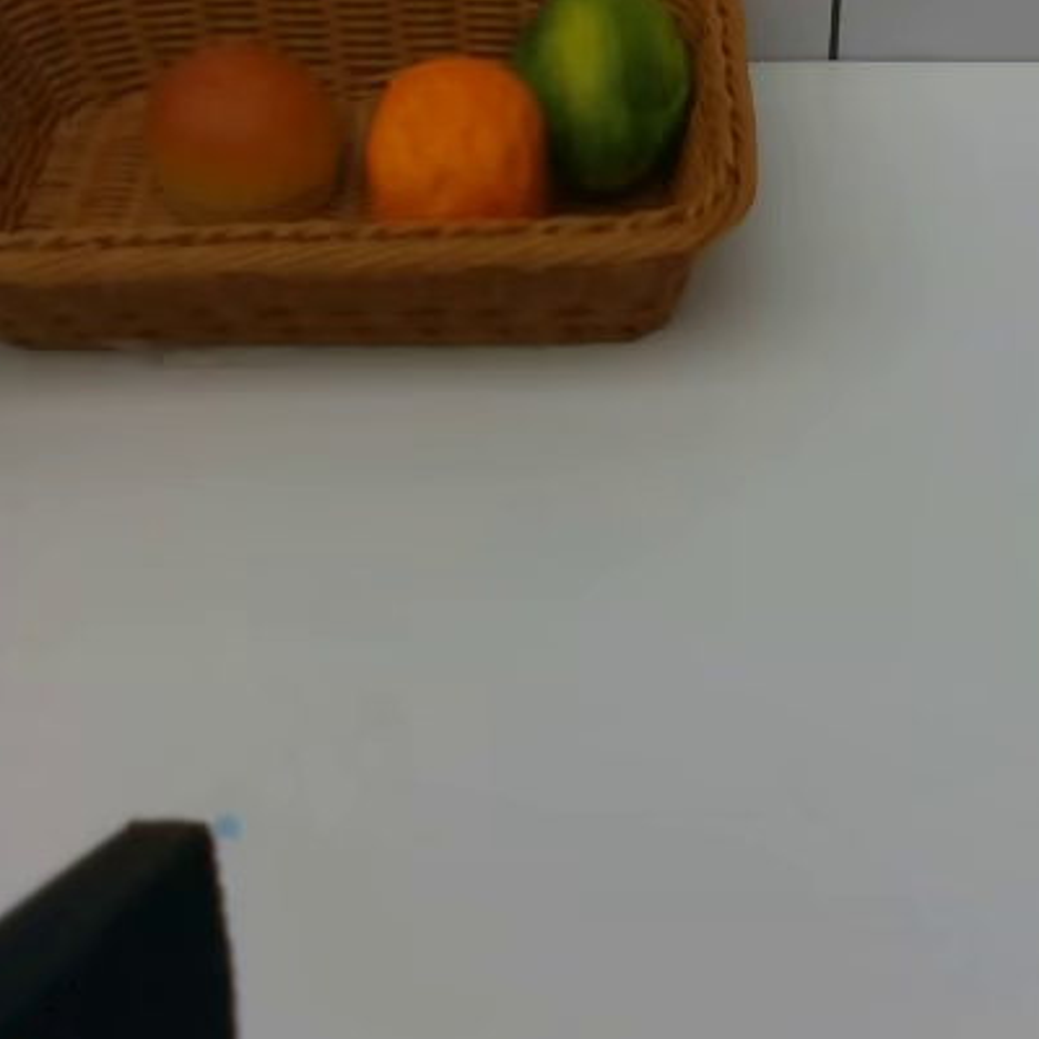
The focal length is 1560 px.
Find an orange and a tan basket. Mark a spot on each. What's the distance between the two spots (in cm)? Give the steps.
Orange: at (453, 151), depth ≈ 49.3 cm
Tan basket: at (580, 279), depth ≈ 50.0 cm
Gap in the image plane ≈ 5.5 cm
Depth gap = 50.0 − 49.3 = 0.7 cm
Distance = √(gap in the image plane² + depth gap²) = √(5.5² + 0.7²) = 5.5 cm
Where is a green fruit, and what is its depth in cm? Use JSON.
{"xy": [603, 53], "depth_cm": 53.7}
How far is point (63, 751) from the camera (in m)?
0.434
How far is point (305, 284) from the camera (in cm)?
49.4
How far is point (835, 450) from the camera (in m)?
0.509
